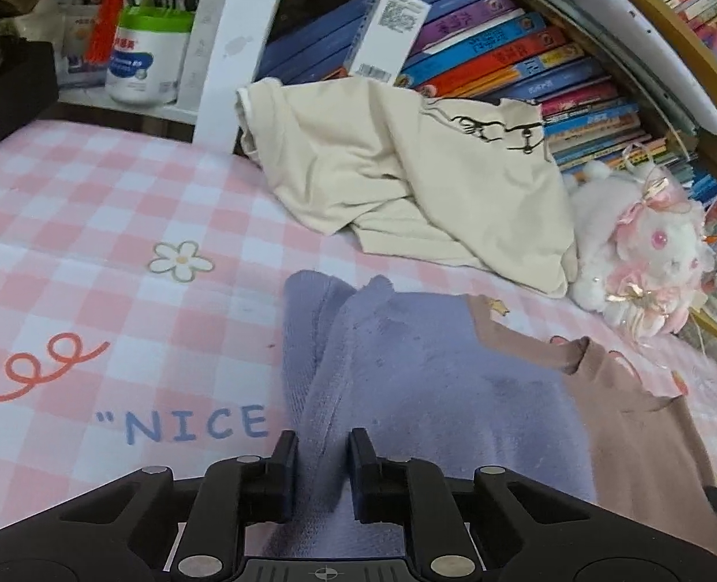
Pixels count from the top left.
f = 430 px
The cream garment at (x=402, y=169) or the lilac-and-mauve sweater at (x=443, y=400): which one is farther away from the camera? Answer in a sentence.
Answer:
The cream garment, it's more distant.
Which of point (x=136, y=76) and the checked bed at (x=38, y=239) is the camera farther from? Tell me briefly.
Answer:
Farther: point (x=136, y=76)
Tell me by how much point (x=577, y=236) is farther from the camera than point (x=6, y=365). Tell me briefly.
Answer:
Around 25.1 cm deeper.
